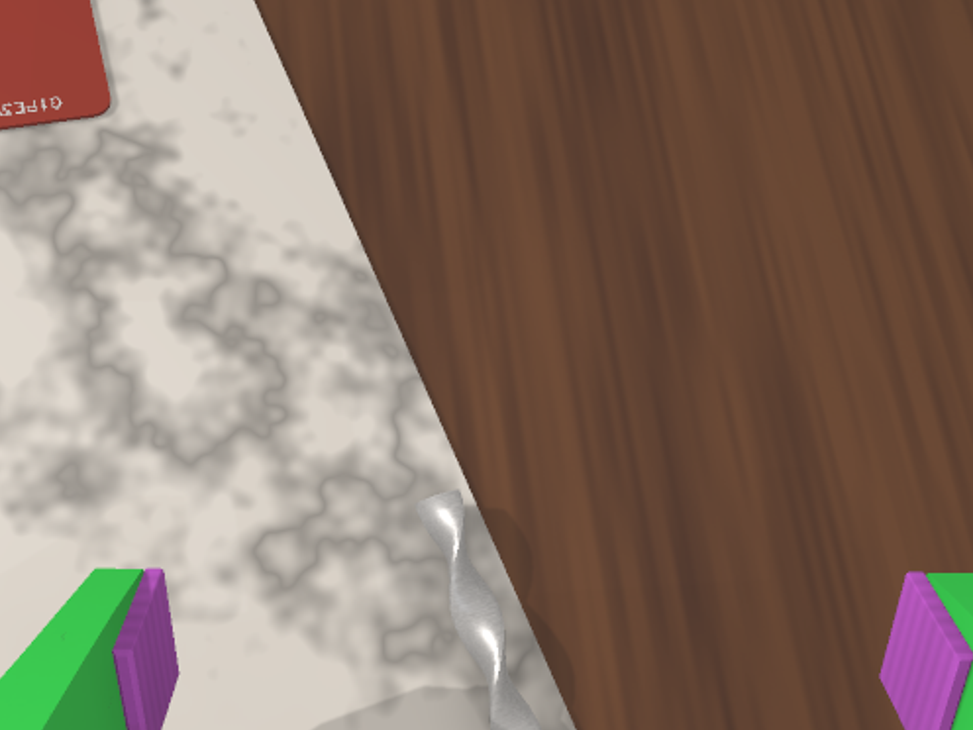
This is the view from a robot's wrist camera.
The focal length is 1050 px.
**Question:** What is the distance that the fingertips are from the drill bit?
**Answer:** 0.024 m

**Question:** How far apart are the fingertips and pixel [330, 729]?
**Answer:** 0.038 m

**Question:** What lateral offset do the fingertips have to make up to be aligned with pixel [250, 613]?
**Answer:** 0.038 m to the left

